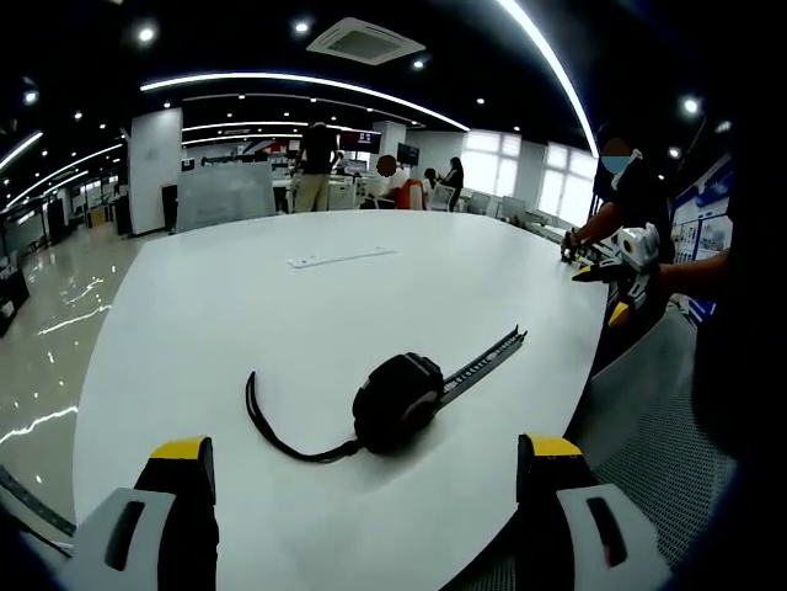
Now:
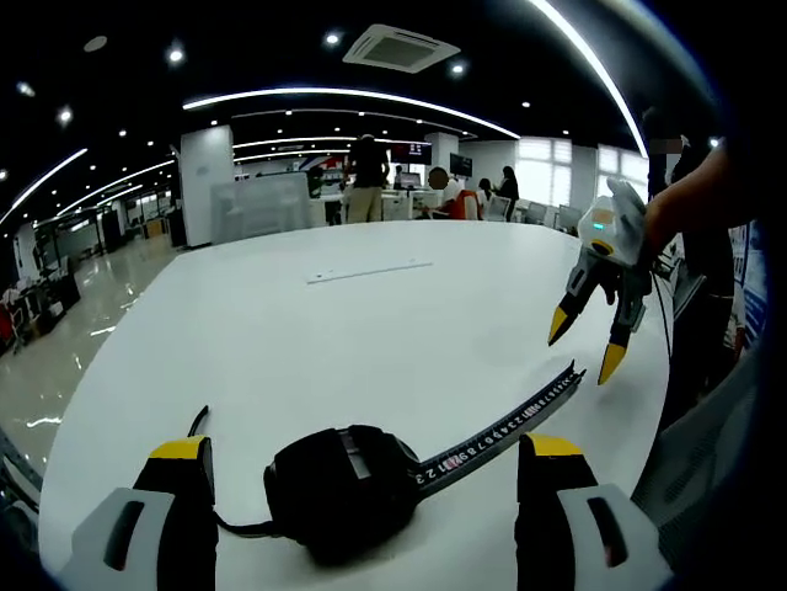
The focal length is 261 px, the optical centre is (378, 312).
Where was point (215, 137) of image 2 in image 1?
[166, 120]
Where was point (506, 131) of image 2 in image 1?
[456, 123]
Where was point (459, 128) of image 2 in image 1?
[409, 118]
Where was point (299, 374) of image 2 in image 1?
[320, 340]
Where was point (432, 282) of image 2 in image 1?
[400, 268]
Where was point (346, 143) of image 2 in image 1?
[293, 128]
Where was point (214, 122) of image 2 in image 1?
[167, 105]
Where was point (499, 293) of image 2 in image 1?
[455, 277]
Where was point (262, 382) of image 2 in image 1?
[291, 349]
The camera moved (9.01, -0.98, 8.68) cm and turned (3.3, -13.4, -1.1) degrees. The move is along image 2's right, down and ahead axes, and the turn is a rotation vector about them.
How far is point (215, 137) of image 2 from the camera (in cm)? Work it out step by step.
In image 1: (166, 120)
Lens distortion: too large to triangulate
Depth by eye: about 419.0 cm
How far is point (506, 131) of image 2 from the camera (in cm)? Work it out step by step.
In image 1: (456, 123)
Lens distortion: too large to triangulate
Depth by eye: about 455.0 cm
